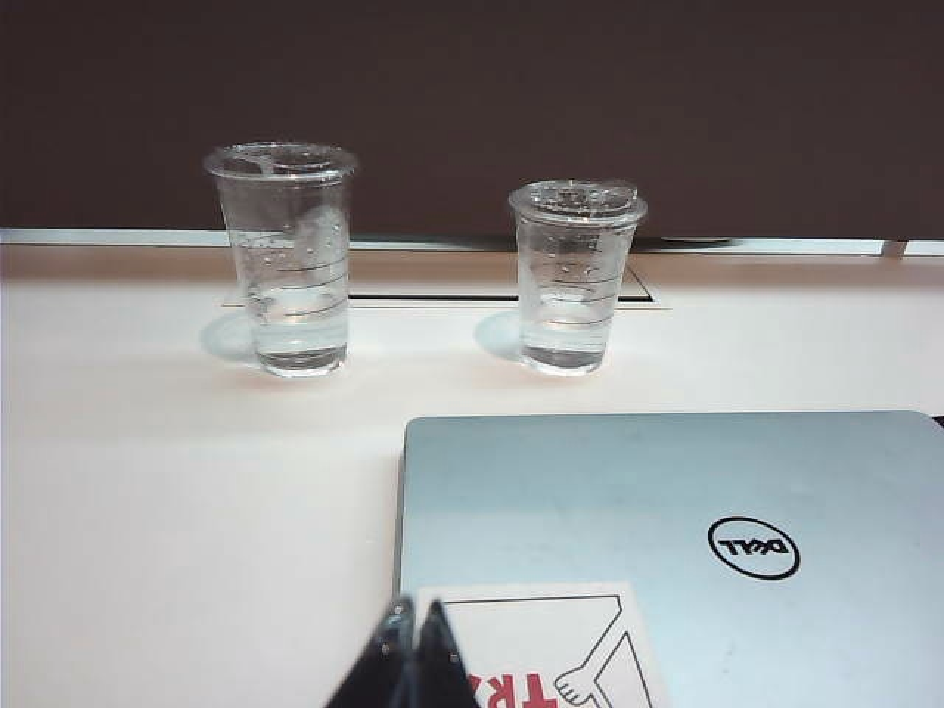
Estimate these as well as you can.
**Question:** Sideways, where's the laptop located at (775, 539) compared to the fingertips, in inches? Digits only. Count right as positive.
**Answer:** +5.7

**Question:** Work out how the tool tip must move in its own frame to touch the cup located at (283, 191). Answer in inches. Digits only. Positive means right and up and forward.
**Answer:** (-4.6, -1.2, +13.5)

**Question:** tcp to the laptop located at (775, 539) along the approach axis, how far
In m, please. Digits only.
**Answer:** 0.174

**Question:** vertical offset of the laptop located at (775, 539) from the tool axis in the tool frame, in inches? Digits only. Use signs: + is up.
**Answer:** -6.0

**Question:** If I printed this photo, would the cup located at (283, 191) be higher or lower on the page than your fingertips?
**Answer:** Higher.

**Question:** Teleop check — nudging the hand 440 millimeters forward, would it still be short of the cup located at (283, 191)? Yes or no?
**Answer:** No.

